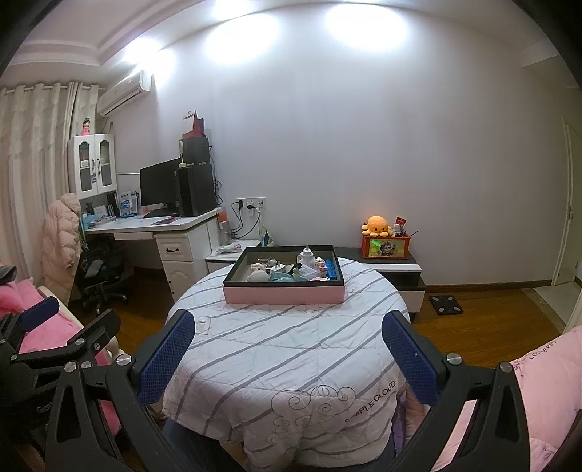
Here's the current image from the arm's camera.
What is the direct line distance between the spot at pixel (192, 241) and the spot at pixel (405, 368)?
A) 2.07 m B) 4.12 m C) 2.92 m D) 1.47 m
D

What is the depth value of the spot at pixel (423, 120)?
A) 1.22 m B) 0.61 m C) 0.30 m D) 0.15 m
A

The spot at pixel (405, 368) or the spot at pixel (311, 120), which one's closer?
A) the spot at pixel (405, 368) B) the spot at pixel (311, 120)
A

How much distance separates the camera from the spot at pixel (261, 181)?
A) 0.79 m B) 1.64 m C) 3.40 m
B

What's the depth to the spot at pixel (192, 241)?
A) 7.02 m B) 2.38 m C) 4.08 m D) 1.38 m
D

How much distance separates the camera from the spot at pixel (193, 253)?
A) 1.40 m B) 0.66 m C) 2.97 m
A

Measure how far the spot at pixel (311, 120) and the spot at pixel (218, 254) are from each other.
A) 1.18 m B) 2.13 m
A

